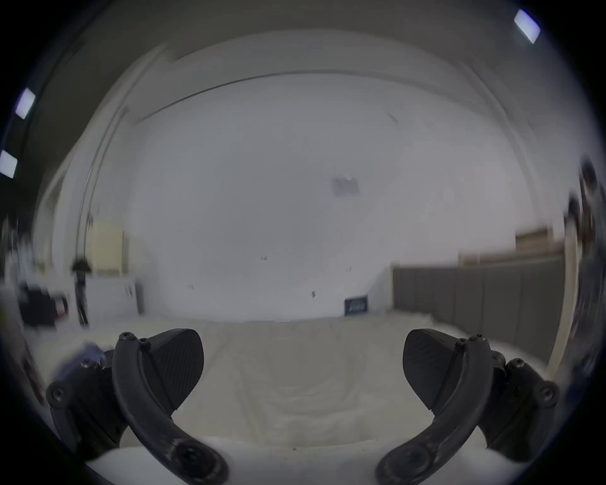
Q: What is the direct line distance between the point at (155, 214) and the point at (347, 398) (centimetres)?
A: 199.0 centimetres
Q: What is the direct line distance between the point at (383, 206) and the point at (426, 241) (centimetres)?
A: 49.7 centimetres
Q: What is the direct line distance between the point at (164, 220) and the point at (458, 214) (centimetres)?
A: 287.9 centimetres
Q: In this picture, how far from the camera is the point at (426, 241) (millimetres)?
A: 1320 millimetres
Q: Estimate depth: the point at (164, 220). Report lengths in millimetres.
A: 1350 millimetres
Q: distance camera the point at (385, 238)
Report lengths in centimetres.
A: 132.5 centimetres
